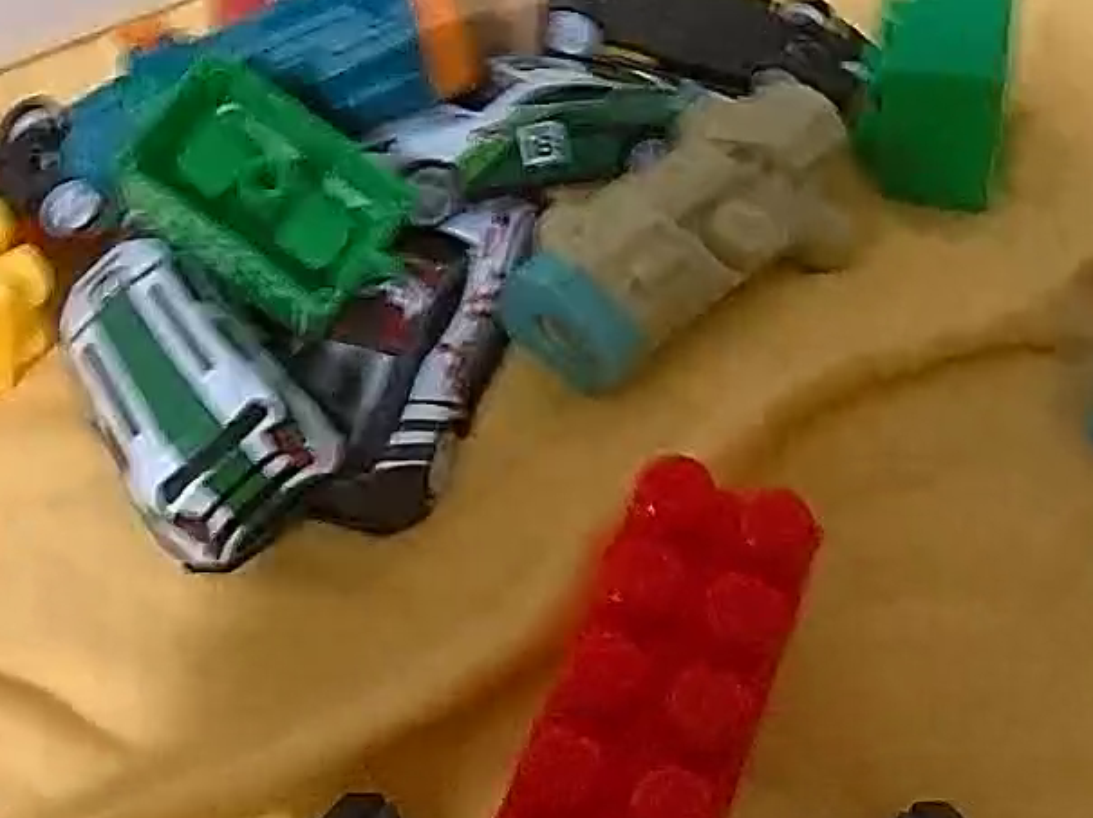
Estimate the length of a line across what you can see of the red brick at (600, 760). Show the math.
True size ≈ 2.4 cm
Opposite edges: (528, 733), (732, 811)
Apparent size = √((732 - 528)² + (811 - 733)²) = 218 px
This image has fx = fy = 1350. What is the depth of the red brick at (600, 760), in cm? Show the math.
Depth = focal length × true size / apparent size = 1350 × 2.4 / 218 = 14.9 cm
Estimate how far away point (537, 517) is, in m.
0.19
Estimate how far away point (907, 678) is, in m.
0.17
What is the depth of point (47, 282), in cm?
18.9
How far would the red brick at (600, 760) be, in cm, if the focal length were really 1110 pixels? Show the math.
Depth = focal length × true size / apparent size = 1110 × 2.4 / 218 = 12.2 cm
